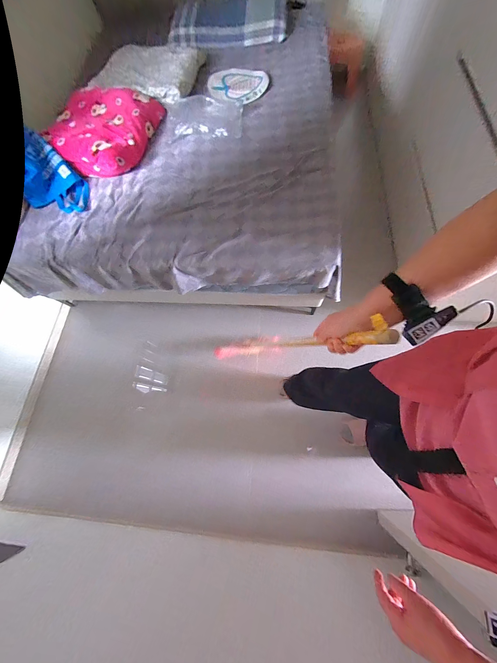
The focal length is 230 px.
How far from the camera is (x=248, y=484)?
1054mm

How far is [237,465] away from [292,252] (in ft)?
3.187

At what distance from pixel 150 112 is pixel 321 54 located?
948 millimetres

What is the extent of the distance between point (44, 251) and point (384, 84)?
1.687 metres

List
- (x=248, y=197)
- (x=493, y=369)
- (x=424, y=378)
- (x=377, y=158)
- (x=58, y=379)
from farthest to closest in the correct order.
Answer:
(x=58, y=379)
(x=377, y=158)
(x=248, y=197)
(x=424, y=378)
(x=493, y=369)

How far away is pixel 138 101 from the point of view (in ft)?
3.563

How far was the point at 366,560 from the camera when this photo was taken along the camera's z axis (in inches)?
33.84

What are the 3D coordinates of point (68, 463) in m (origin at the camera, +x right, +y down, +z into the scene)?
(-0.905, 0.663, 1.174)

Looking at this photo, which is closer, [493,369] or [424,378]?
[493,369]

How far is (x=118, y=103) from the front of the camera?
107.5 centimetres

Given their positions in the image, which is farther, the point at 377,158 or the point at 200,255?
the point at 377,158

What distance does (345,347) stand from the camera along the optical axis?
411mm

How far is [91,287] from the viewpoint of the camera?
1015 millimetres

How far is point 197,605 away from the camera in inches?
23.99

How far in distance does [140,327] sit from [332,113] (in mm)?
1604

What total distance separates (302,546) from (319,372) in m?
0.675

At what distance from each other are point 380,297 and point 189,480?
1.078 m

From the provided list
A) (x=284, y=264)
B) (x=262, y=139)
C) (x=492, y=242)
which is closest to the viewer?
(x=492, y=242)

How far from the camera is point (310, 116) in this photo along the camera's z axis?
1057 millimetres

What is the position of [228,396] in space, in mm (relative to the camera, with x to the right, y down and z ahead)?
(-103, 334, 1199)

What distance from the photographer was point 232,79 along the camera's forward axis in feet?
3.807

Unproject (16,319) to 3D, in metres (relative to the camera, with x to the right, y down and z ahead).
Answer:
(-1.218, -0.063, 1.225)
